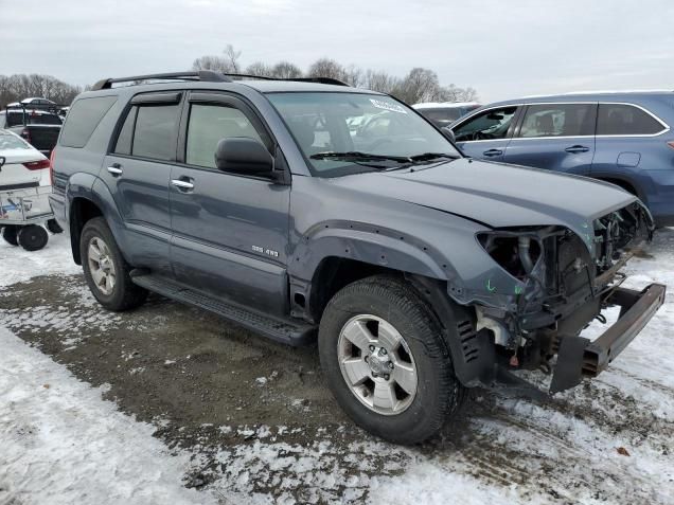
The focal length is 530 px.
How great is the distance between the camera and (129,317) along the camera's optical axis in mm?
4757

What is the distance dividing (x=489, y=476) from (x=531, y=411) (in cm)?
70

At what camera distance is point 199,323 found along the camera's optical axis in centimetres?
459

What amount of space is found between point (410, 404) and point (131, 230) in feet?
9.06

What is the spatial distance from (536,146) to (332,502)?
19.0ft

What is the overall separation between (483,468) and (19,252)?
6.96 m

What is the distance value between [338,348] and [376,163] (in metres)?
1.18

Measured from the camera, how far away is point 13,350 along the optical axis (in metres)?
4.09

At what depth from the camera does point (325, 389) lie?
3.47 m

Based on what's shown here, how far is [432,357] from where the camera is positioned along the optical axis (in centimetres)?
253

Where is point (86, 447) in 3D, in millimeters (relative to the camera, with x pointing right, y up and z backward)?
(-1368, -1064, -2868)

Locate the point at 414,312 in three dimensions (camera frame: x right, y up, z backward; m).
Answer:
(0.38, -0.30, -2.57)

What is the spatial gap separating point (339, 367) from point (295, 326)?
424 mm

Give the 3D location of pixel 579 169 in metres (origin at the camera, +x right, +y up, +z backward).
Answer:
(2.97, 1.01, -6.45)

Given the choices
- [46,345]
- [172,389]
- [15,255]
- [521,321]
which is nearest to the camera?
[521,321]

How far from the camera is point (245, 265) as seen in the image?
3.37m

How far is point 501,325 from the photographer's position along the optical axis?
7.78ft

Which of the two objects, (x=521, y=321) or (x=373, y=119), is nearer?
(x=521, y=321)

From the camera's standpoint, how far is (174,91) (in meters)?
3.98

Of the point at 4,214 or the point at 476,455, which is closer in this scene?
the point at 476,455

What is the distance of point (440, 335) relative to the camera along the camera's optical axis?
8.37 feet

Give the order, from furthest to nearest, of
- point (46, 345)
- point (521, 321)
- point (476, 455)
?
point (46, 345), point (476, 455), point (521, 321)

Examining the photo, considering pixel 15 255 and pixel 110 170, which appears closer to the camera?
pixel 110 170
